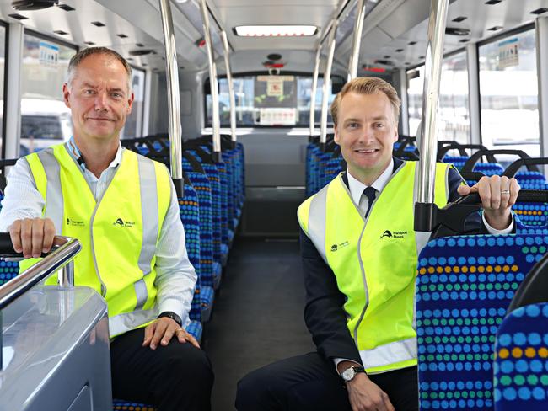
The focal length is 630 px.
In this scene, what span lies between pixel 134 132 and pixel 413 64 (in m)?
4.50

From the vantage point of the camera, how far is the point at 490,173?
155 inches

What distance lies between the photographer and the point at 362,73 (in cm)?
1052

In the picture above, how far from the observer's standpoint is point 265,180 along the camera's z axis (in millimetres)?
10461

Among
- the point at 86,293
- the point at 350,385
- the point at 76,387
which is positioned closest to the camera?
the point at 76,387

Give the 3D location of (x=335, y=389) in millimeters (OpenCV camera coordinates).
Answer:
(204, 606, 2057)

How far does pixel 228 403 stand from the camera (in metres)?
3.30

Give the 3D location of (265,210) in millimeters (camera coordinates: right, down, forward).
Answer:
(-130, 81, 9195)

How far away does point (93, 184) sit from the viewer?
2.31 meters

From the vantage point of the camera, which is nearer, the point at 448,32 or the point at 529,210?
the point at 529,210

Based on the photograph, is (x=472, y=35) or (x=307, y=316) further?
(x=472, y=35)

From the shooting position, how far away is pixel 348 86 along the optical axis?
2332mm

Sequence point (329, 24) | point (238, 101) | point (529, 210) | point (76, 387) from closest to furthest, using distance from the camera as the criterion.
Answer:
point (76, 387)
point (529, 210)
point (329, 24)
point (238, 101)

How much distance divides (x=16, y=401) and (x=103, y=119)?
1.51 meters

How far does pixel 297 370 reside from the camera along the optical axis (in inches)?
82.0

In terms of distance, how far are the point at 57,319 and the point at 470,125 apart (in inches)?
283

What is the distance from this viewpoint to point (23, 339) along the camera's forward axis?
1.16m

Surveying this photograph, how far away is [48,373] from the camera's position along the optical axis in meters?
1.03

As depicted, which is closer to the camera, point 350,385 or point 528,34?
point 350,385

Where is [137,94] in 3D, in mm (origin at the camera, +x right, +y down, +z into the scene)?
(-2188, -1782, 10047)

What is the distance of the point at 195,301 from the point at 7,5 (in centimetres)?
322

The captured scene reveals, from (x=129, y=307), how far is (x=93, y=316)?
3.04 ft

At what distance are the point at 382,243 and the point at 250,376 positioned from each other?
24.7 inches
